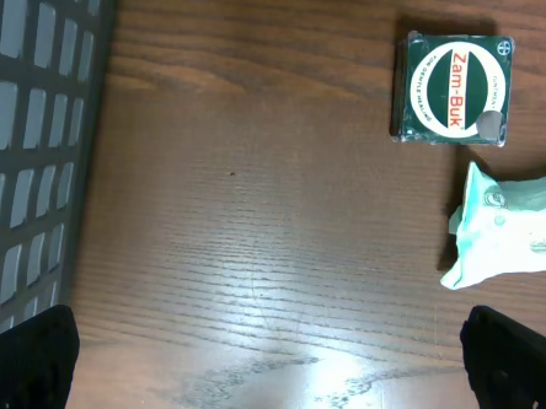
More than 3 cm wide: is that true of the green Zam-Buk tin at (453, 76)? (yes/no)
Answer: Yes.
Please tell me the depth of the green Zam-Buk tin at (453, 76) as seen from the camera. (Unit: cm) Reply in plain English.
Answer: 23.3 cm.
